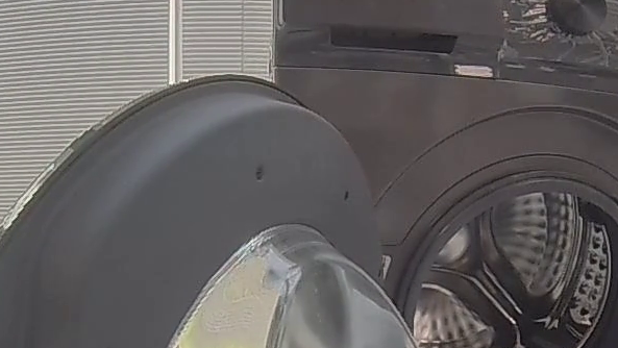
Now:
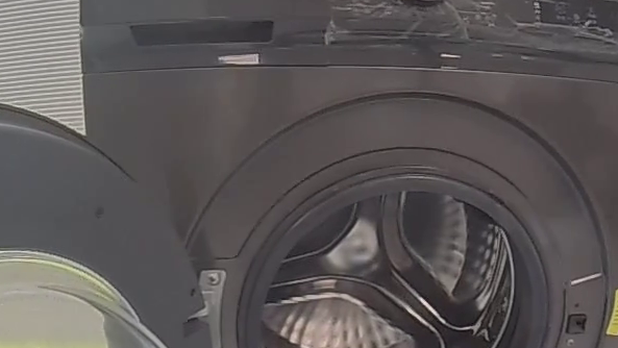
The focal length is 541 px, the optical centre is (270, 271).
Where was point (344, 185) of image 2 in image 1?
[497, 185]
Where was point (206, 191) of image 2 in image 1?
[382, 183]
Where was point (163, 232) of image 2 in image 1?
[369, 219]
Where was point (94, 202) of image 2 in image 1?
[342, 188]
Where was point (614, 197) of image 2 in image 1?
out of view
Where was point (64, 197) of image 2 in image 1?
[329, 181]
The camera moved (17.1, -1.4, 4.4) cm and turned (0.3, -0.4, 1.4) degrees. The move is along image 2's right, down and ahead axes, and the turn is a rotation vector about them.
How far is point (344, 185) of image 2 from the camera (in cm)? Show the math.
Same point in image 1: (497, 185)
Lens distortion: too large to triangulate
Depth ~ 48.4 cm
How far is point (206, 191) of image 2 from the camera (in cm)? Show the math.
Same point in image 1: (382, 183)
Lens distortion: small
With the camera's turn undone = (382, 183) rotated by (-0.3, 0.4, -1.4) degrees = (384, 183)
Shift in x = 384 - 206 = 178 px
Pixels from centre = 384 - 270 = 114 px
Depth = (focal length * move right - pixels from centre * move ahead) / shift = (541 * 17.1 - 114 * 4.4) / 178 = (9251.1 - 501.6) / 178 = 8749.5 / 178 = 49.2 cm
